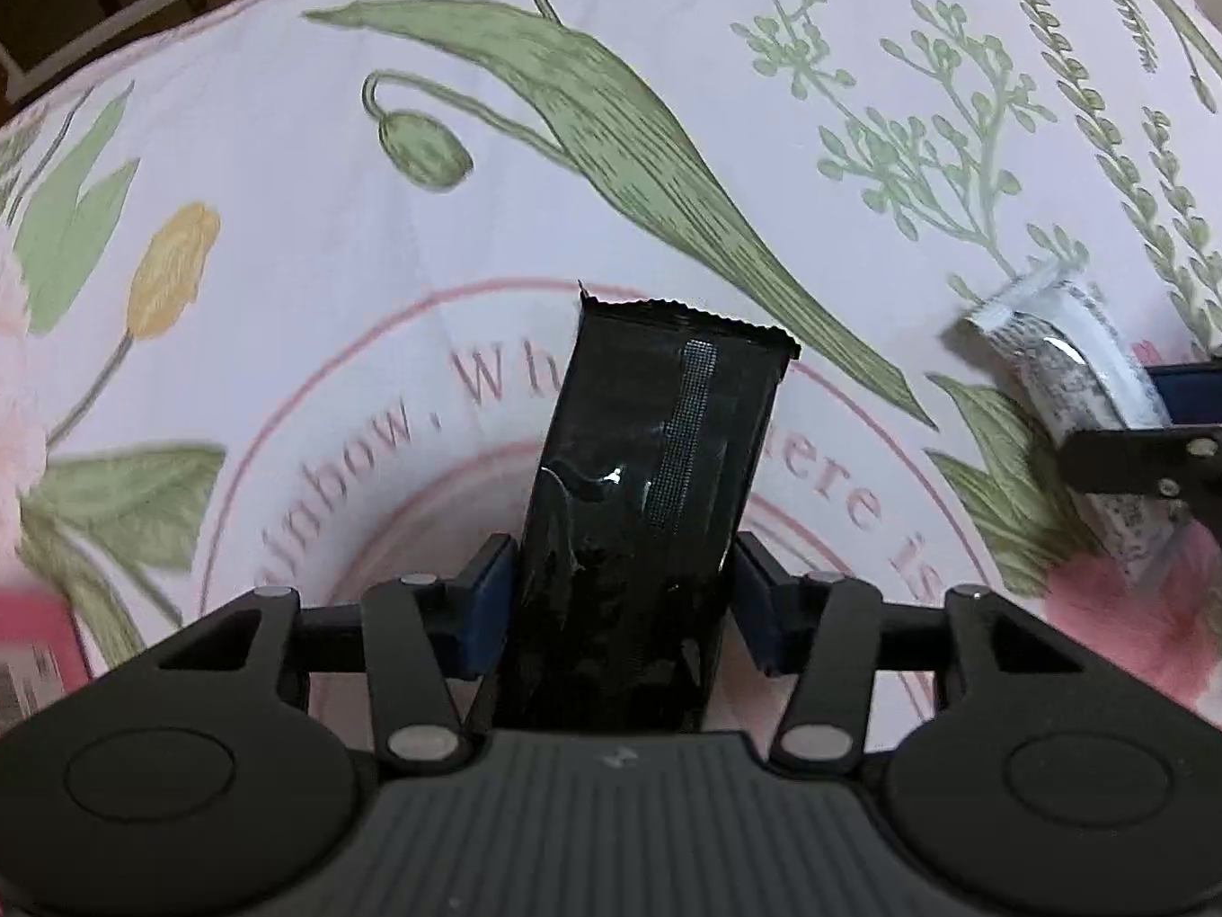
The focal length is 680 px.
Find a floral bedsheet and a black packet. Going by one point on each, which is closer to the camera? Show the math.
Floral bedsheet: pixel (240, 317), depth ≈ 18.0 cm
Black packet: pixel (659, 419), depth ≈ 15.1 cm
Depths: 15.1 < 18.0
Closer: black packet
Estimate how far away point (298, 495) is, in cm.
16.6
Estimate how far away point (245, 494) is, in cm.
16.5
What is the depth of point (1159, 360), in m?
0.187
